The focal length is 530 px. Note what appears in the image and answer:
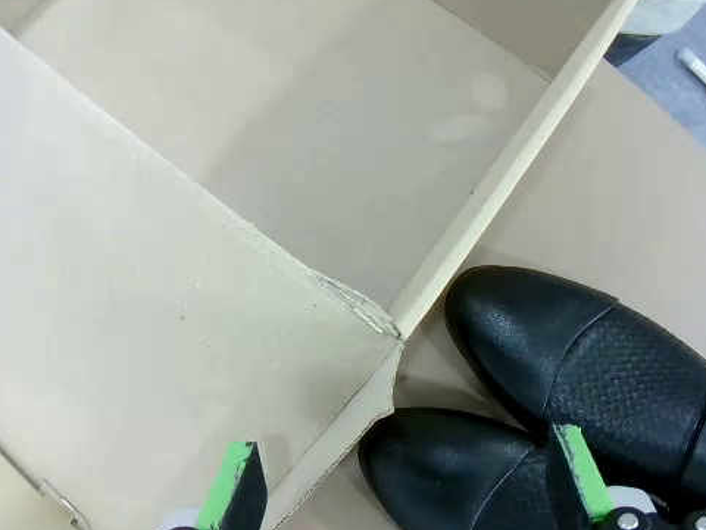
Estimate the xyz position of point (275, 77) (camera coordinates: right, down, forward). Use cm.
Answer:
(-4.6, -11.2, 30.3)

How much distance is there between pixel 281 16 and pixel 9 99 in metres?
0.189

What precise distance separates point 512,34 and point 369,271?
0.173 meters

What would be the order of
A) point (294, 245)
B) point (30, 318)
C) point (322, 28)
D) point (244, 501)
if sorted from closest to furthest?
point (244, 501)
point (30, 318)
point (294, 245)
point (322, 28)

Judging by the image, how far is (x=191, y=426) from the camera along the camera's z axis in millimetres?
183

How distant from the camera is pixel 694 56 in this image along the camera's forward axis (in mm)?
1357

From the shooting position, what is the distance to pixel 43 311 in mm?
192

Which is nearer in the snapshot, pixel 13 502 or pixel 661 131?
pixel 13 502

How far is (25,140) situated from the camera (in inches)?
6.84

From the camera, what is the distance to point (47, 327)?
19.4 centimetres

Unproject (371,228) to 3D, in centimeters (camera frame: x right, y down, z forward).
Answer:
(1.0, -2.0, 29.0)

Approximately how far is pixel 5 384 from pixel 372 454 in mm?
185

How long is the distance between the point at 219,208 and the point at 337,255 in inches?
5.12

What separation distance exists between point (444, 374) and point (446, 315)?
0.106 ft

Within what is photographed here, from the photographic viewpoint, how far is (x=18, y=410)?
0.729ft

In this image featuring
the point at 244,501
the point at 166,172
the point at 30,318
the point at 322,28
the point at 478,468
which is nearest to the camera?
the point at 244,501

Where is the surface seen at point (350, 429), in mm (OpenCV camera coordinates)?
(-1, 52, 163)

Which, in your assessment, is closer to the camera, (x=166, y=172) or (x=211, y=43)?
(x=166, y=172)

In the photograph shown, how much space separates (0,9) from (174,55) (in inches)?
5.23

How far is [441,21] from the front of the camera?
31.9 cm

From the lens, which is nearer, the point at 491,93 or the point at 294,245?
the point at 294,245

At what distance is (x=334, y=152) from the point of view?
29.7 centimetres

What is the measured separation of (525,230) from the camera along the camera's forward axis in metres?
0.297
